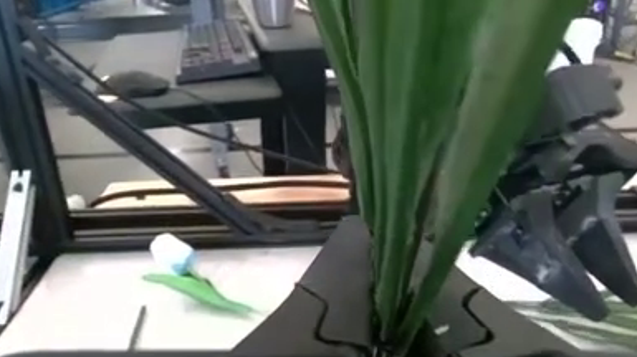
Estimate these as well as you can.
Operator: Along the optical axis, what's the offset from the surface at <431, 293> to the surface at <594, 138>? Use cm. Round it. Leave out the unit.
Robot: 26
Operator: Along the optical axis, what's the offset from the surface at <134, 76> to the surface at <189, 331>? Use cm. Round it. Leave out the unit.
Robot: -53
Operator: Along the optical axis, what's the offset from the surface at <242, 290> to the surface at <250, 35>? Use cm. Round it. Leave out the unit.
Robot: 69
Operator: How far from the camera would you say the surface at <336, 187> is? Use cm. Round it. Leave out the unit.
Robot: 70
